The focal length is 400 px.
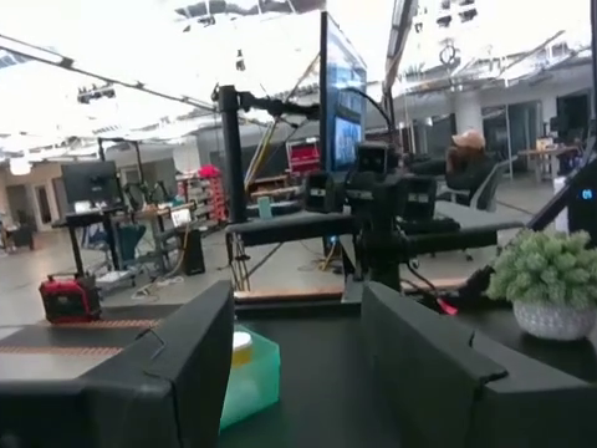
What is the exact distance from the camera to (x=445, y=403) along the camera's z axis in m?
0.069

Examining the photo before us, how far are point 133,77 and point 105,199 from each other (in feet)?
4.668

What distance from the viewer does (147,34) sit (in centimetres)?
393.9

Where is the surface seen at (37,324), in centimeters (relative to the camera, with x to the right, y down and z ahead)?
(-204.1, 78.6, 295.9)

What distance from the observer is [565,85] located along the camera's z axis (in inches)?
162.02

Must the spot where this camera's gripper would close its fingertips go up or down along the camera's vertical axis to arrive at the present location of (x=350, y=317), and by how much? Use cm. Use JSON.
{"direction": "down", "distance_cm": 11.4}

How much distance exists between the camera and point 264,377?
0.439 metres

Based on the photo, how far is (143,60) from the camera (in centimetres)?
410.3

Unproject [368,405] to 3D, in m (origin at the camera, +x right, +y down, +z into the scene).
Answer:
(0.067, 0.176, 0.396)

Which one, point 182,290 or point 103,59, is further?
point 103,59

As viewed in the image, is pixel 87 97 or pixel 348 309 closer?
pixel 348 309

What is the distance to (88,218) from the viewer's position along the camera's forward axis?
11.317 ft

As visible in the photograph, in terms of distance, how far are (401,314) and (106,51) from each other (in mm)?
4610

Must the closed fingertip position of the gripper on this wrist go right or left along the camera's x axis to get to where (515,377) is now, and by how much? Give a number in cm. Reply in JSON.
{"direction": "right", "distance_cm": 3.1}

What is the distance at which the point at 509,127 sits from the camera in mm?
4134

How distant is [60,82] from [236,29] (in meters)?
2.087

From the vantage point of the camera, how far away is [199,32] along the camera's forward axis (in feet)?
13.514

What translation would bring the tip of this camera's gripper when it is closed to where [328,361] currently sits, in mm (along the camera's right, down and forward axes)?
(35, 144, 374)

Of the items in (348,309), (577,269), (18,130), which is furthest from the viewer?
(18,130)

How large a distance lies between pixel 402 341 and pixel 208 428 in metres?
0.043

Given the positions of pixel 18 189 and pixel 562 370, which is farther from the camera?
pixel 18 189

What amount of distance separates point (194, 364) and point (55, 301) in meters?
3.729

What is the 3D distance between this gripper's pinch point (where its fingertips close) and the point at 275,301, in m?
0.583

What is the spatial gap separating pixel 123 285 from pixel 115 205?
75.8 centimetres

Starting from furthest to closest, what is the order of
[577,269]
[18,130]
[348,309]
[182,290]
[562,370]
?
1. [18,130]
2. [182,290]
3. [348,309]
4. [577,269]
5. [562,370]

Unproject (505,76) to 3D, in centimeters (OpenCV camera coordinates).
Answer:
(204.5, -146.5, 418.7)

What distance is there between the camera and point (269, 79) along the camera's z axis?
14.743ft
